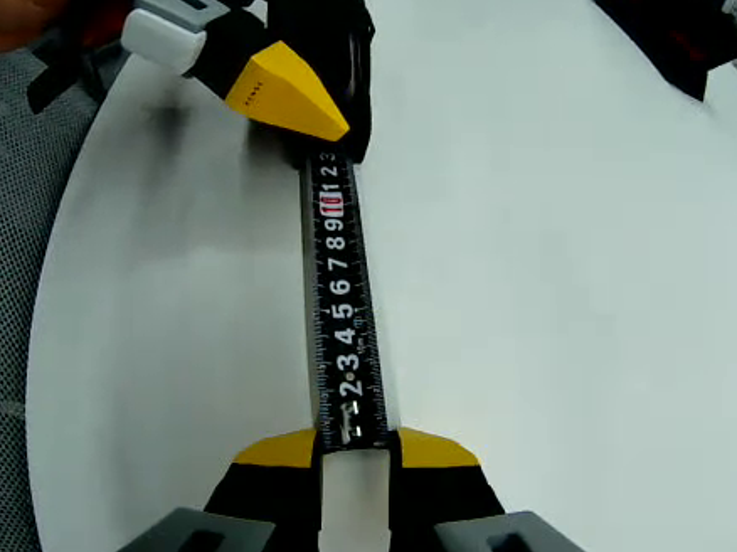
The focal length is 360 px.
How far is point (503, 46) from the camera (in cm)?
24.2
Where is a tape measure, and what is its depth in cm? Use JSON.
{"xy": [350, 418], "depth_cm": 10.8}
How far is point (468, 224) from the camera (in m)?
0.168
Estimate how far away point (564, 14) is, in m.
0.288
